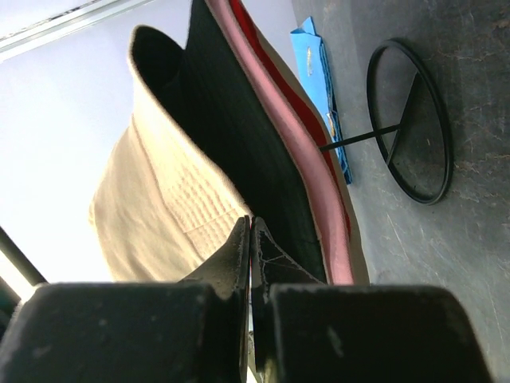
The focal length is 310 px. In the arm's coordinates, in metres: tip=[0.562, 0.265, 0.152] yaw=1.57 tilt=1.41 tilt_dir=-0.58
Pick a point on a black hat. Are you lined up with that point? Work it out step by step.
Black hat: at (239, 159)
Where the gripper would land if lowered vertically: (286, 217)
Offset right in the picture: about -0.029 m
Offset up in the picture: about -0.023 m, after correcting for the viewing angle (in raw pixels, the point is above the landing spot)
Picture right, in the arm's axes = (cos(yaw), sin(yaw)) = (cos(1.57), sin(1.57)) = (0.001, 1.000)
Picture up, in the arm's axes = (-sin(yaw), cos(yaw)) = (-1.000, 0.001)
Move = offset right * picture right + offset up * picture up = -0.029 * (0.001, 1.000) + (-0.023) * (-1.000, 0.001) = (0.023, -0.029) m
Goal = tip + move = (0.562, 0.265) + (0.023, -0.029) = (0.585, 0.236) m
Distance to move = sqrt(0.023^2 + (-0.029)^2) = 0.037 m
Lined up (within 0.02 m)? 0.037 >= 0.02, so no
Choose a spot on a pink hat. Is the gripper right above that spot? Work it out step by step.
Pink hat: at (300, 152)
Where the gripper would land if lowered vertically: (286, 217)
Offset right in the picture: about -0.028 m, after correcting for the viewing angle (in raw pixels, the point is right of the landing spot)
Offset up in the picture: about -0.005 m, after correcting for the viewing angle (in raw pixels, the point is above the landing spot)
Picture right, in the arm's axes = (cos(yaw), sin(yaw)) = (cos(1.57), sin(1.57)) = (0.001, 1.000)
Picture up, in the arm's axes = (-sin(yaw), cos(yaw)) = (-1.000, 0.001)
Move = offset right * picture right + offset up * picture up = -0.028 * (0.001, 1.000) + (-0.005) * (-1.000, 0.001) = (0.005, -0.028) m
Goal = tip + move = (0.562, 0.265) + (0.005, -0.028) = (0.567, 0.237) m
Distance to move = sqrt(0.005^2 + (-0.028)^2) = 0.028 m
Lined up (within 0.02 m)? 0.028 >= 0.02, so no
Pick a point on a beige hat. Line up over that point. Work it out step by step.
Beige hat: at (159, 199)
Where the gripper would land if lowered vertically: (286, 217)
Offset right in the picture: about -0.014 m
Offset up in the picture: about -0.055 m, after correcting for the viewing angle (in raw pixels, the point is above the landing spot)
Picture right, in the arm's axes = (cos(yaw), sin(yaw)) = (cos(1.57), sin(1.57)) = (0.001, 1.000)
Picture up, in the arm's axes = (-sin(yaw), cos(yaw)) = (-1.000, 0.001)
Move = offset right * picture right + offset up * picture up = -0.014 * (0.001, 1.000) + (-0.055) * (-1.000, 0.001) = (0.055, -0.014) m
Goal = tip + move = (0.562, 0.265) + (0.055, -0.014) = (0.617, 0.251) m
Distance to move = sqrt(0.055^2 + (-0.014)^2) = 0.057 m
Lined up before the move (within 0.02 m)? 0.057 >= 0.02, so no
